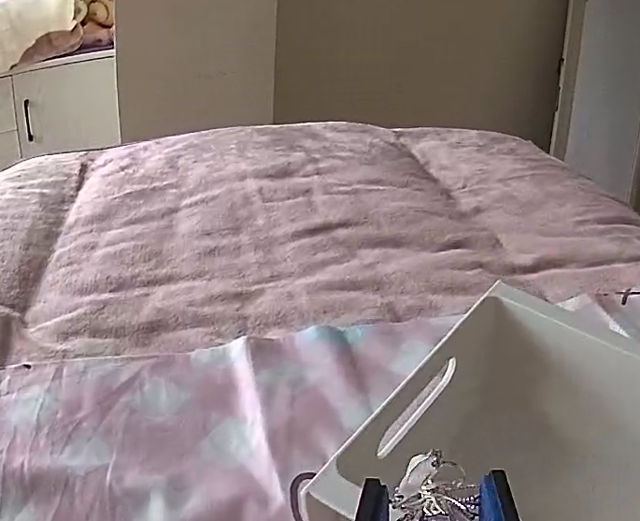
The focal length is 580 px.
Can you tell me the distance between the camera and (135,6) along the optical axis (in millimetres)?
1186

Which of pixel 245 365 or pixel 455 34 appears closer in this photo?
pixel 245 365

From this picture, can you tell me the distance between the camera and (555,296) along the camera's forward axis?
49.8cm

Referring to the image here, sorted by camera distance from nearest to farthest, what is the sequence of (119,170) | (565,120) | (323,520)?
(323,520)
(119,170)
(565,120)

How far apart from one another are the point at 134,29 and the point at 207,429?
1127mm

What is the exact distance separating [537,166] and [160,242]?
511 millimetres

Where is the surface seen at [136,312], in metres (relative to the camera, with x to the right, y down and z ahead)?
(-0.163, 0.041, 0.489)

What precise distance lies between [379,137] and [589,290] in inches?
18.03

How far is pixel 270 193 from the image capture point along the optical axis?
0.676 m

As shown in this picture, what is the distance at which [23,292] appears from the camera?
51.8cm

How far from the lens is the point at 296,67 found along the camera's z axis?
1.407 metres

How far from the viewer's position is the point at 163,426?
36.9cm

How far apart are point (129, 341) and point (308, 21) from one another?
112.6 centimetres

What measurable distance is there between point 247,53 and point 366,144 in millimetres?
616

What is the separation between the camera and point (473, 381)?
0.346 m

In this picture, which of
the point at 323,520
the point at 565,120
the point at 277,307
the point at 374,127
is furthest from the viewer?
the point at 565,120

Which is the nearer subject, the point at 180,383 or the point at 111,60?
the point at 180,383

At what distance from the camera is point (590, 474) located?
324 millimetres

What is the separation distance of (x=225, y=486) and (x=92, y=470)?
0.291 ft

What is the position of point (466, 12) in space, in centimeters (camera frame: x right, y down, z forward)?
(36.5, -68.4, 142.4)

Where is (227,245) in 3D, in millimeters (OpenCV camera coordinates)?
(-95, -17, 584)

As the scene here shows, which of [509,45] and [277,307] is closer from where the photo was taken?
[277,307]

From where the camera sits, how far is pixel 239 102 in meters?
1.356
